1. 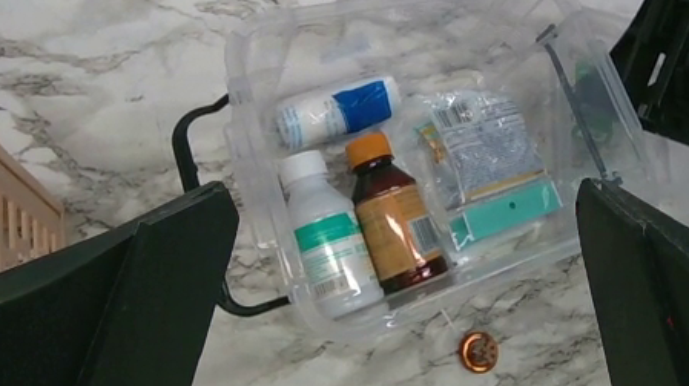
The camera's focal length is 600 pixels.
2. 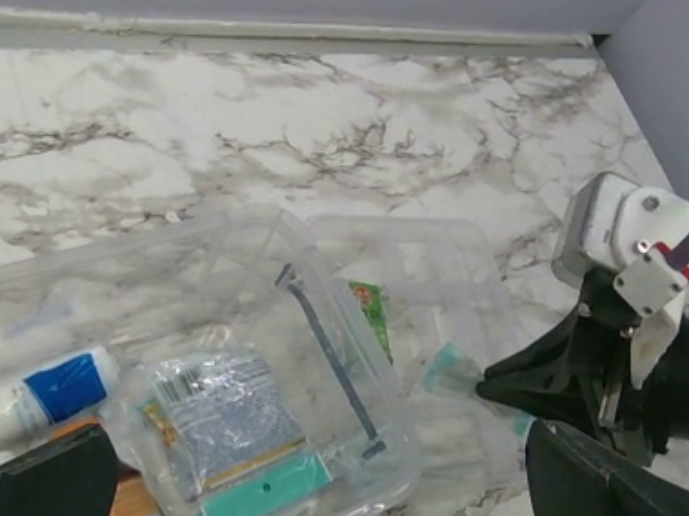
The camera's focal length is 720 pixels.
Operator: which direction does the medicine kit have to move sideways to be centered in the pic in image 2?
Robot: right
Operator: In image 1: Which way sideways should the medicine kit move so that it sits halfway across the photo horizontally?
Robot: left
